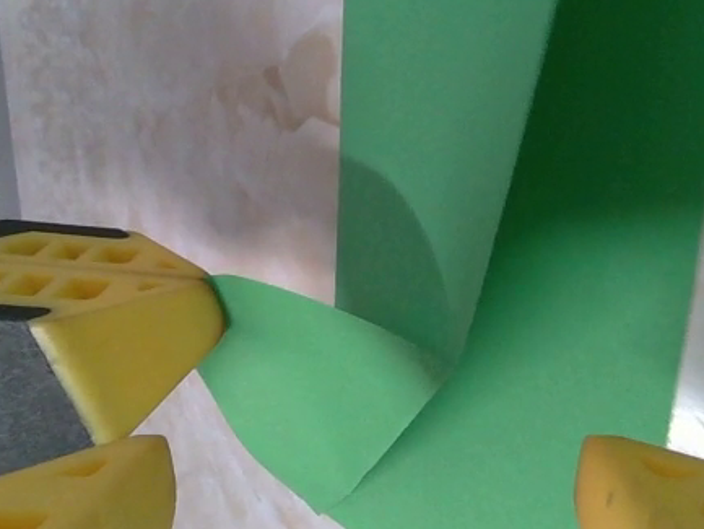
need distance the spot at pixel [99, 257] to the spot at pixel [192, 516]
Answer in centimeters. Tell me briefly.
roughly 21.6 cm
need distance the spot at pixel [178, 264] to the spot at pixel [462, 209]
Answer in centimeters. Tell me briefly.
roughly 7.0 cm
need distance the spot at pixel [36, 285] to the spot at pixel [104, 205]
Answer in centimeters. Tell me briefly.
roughly 24.3 cm
